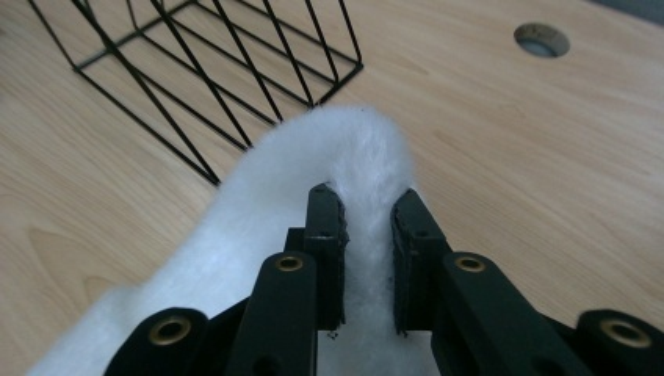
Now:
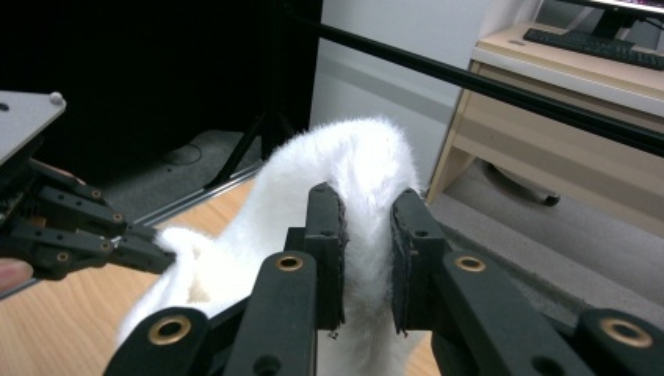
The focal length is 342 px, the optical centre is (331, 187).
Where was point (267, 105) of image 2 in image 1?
out of view
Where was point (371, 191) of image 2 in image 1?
moved
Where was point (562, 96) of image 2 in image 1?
out of view
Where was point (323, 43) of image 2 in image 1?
out of view
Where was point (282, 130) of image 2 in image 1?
out of view
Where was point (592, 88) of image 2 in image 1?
out of view
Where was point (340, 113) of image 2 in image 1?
out of view
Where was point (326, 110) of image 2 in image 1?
out of view
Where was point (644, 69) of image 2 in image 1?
out of view
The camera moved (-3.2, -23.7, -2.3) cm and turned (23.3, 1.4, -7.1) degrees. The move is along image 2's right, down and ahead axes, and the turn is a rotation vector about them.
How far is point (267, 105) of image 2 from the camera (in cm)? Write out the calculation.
Match in image 1: out of view, so can't triangulate
Depth ~ 150.5 cm
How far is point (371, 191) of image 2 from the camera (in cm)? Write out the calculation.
Match in image 1: it moved, so can't triangulate
Depth ~ 11.0 cm
